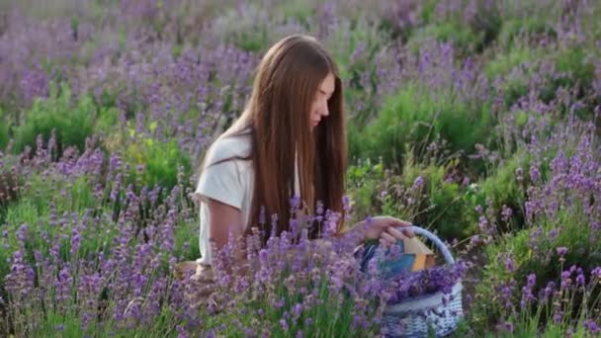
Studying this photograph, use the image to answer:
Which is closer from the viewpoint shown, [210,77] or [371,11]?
[210,77]

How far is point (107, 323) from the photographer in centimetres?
321

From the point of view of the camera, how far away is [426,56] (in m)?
6.70

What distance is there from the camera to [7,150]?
5344 millimetres

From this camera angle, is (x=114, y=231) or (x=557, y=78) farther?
(x=557, y=78)

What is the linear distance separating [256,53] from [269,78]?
13.9ft

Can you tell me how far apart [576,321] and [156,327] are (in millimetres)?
1714

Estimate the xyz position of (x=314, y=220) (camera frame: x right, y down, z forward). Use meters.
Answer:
(0.06, 0.20, 4.07)

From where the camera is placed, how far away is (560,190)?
4.38 metres

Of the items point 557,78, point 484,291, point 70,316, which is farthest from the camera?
point 557,78

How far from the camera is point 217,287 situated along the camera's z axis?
3318 millimetres

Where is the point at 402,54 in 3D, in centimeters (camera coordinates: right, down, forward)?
(69, -77, 711)

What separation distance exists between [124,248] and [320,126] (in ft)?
3.53

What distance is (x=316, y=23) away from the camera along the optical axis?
28.7 feet

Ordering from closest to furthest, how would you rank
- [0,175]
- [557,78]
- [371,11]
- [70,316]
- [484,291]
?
[70,316] < [484,291] < [0,175] < [557,78] < [371,11]

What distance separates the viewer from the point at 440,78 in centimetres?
633

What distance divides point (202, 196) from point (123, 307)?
2.26ft

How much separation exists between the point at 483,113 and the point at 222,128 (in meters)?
1.51

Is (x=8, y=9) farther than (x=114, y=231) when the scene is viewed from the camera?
Yes

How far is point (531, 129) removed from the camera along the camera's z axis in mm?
5449

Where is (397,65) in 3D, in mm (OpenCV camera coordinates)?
(614, -651, 6641)

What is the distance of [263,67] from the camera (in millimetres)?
3863

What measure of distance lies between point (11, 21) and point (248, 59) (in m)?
2.54
